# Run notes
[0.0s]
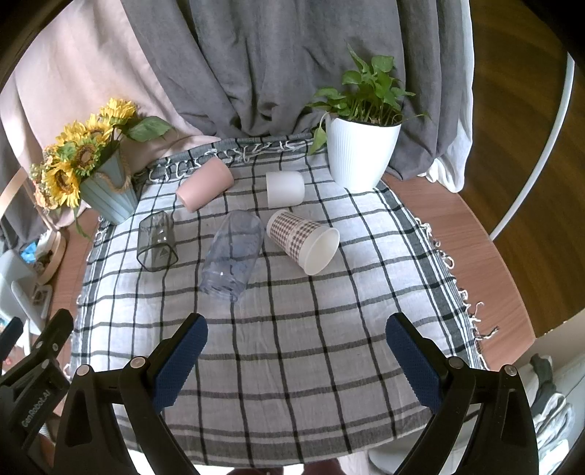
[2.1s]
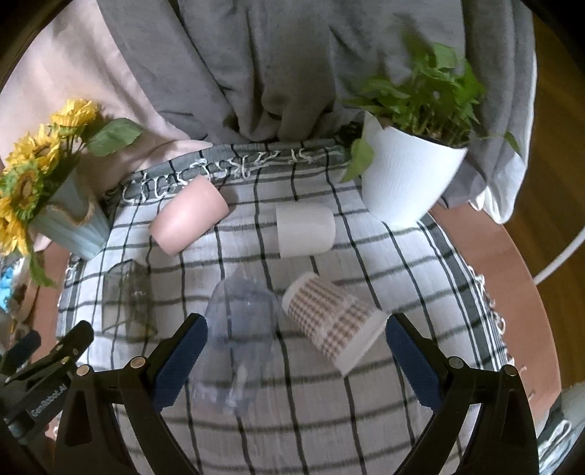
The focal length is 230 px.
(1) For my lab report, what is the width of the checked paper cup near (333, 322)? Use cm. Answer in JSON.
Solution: {"value_cm": 5.7}
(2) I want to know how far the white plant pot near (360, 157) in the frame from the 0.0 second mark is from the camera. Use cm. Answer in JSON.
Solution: {"value_cm": 36.1}
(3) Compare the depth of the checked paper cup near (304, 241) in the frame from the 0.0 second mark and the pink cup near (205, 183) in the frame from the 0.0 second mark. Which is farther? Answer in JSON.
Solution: {"value": "pink cup"}
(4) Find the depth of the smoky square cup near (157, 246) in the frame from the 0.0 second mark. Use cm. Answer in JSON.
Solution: {"value_cm": 37.3}
